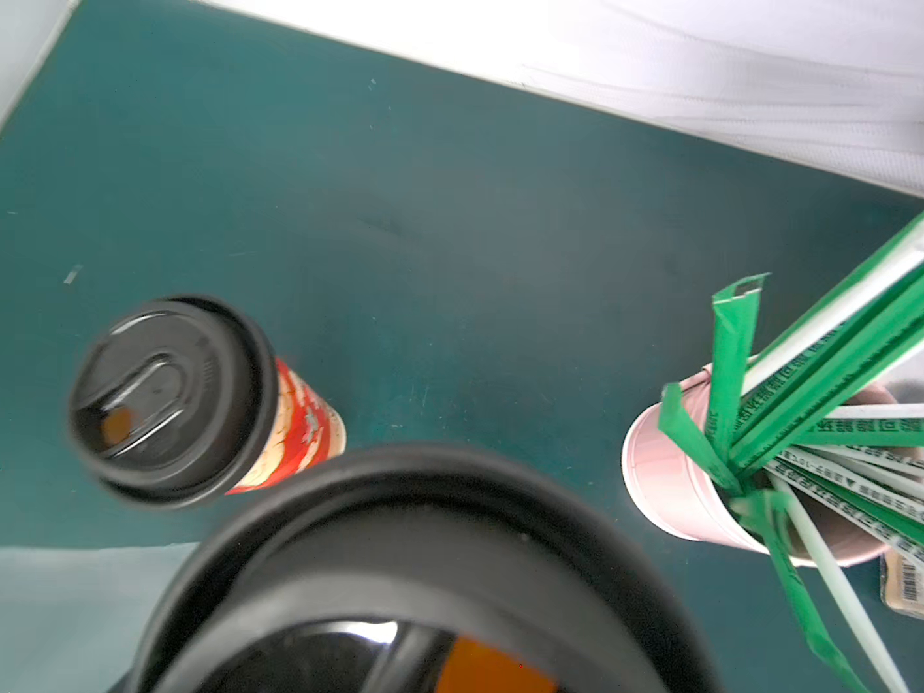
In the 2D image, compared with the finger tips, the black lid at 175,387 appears higher.
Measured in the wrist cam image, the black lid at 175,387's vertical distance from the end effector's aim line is 9 mm up.
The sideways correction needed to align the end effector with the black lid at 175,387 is 90 mm to the left.
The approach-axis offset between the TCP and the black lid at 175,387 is 93 mm.
